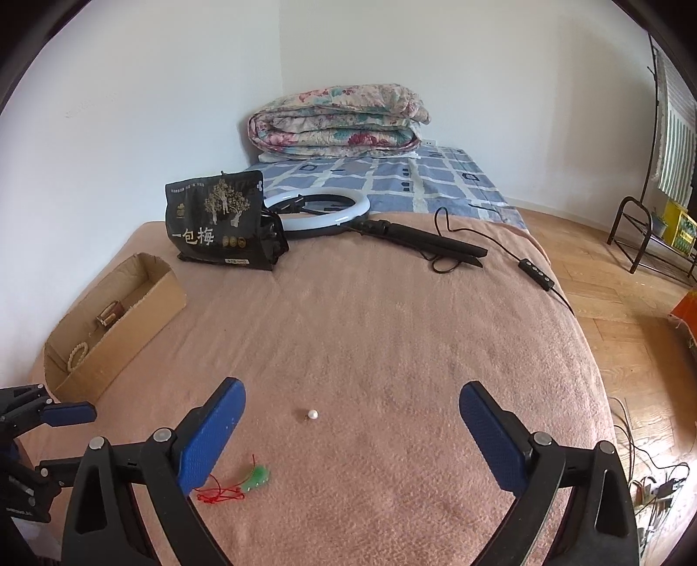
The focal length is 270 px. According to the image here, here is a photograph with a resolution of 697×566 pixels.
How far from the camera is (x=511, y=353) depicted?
0.254 m

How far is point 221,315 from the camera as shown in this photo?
0.326 meters

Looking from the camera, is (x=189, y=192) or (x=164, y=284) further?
(x=189, y=192)

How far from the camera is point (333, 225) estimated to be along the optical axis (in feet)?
1.473

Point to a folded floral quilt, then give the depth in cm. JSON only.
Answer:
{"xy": [340, 124], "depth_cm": 89.9}

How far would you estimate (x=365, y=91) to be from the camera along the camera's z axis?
784 mm

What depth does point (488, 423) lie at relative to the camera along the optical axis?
3.18 inches

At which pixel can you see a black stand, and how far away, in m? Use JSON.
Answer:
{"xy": [428, 240], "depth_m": 0.395}

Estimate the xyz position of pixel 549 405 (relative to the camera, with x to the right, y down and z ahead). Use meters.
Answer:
(0.202, 0.104, 0.202)

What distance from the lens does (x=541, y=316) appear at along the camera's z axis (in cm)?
29.2

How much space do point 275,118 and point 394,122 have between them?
1.592 feet

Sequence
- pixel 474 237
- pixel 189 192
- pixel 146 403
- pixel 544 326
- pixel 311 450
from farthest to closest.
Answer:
pixel 474 237
pixel 189 192
pixel 544 326
pixel 146 403
pixel 311 450

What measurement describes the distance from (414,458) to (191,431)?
0.180 metres

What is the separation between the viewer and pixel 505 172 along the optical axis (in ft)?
4.116

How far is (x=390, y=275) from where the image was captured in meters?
0.368

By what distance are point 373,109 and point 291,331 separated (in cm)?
93.1

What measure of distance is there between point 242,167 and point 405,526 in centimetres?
128.2

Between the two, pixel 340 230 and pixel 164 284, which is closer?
pixel 164 284

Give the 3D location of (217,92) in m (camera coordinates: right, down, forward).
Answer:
(-0.520, -0.821, 0.705)

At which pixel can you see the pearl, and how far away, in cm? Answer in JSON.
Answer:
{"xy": [312, 414], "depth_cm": 22.1}
